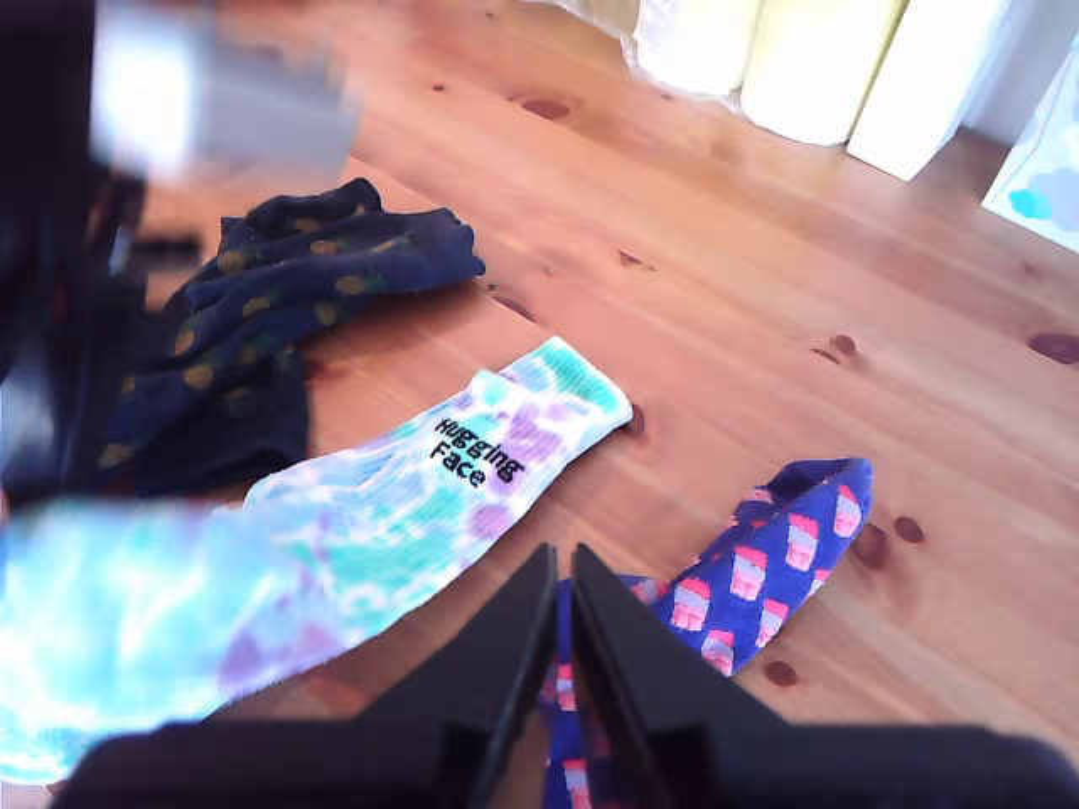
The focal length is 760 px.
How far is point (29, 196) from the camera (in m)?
0.182
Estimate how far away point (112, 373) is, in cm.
22.1
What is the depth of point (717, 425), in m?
0.423
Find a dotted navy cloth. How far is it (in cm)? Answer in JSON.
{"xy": [211, 413], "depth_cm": 38.8}
